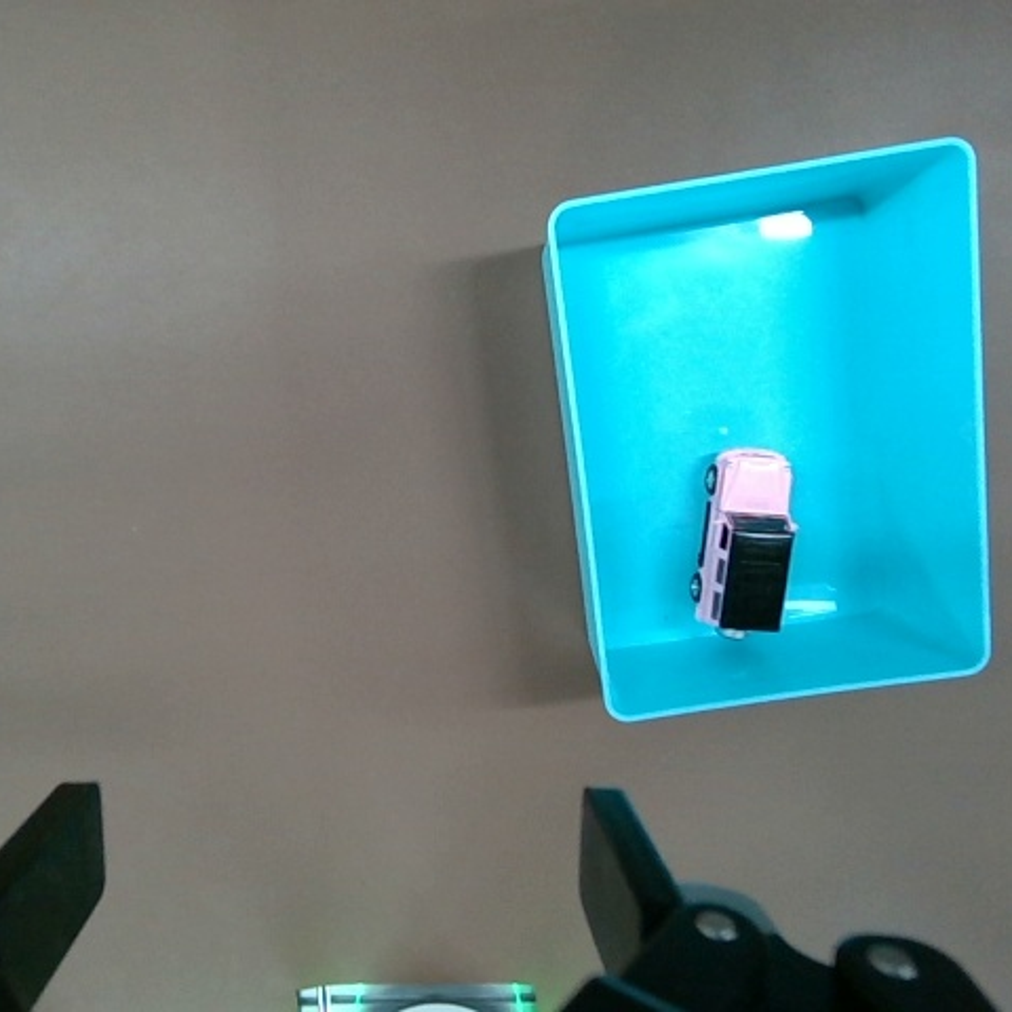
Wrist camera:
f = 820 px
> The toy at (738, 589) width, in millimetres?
57 mm.
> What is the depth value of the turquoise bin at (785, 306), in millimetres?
561 mm.
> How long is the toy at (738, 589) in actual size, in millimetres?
130 mm.
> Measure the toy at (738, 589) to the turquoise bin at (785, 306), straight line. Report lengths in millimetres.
198 mm.
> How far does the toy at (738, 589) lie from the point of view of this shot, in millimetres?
549 mm.
